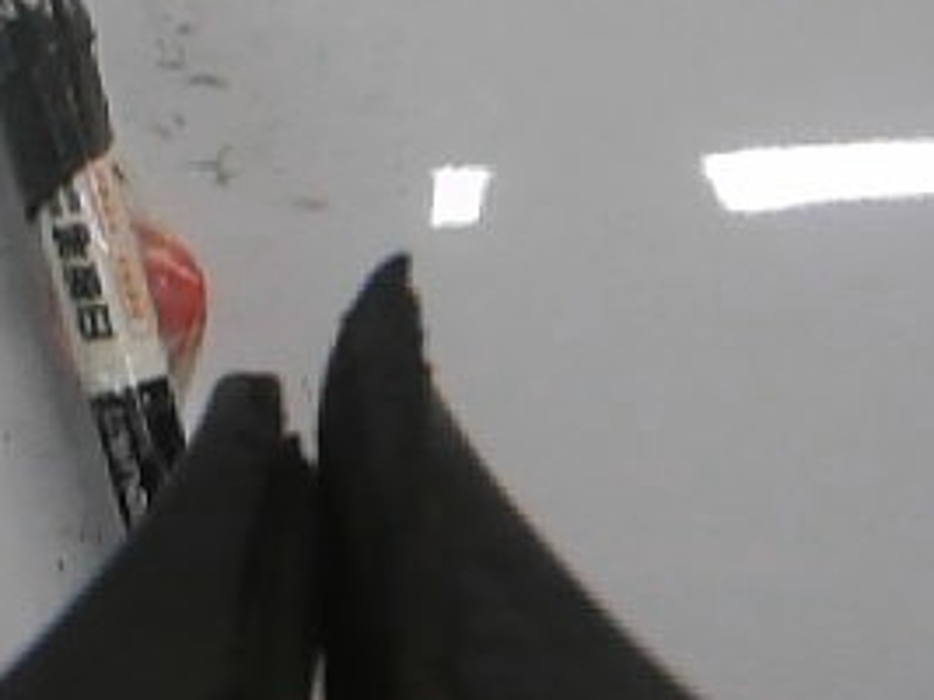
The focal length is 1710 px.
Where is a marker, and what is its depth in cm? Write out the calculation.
Location: (22, 1)
Edges: (39, 244), (129, 216)
Size in pixels = √((129 − 39)² + (244 − 216)²) = 94 px
Real size ≈ 1.7 cm
Depth = focal length × real size / size in pixels = 1710 × 1.7 / 94 = 30.9 cm
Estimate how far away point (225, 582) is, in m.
0.09
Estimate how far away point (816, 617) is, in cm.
31.8
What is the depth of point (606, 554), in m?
0.32
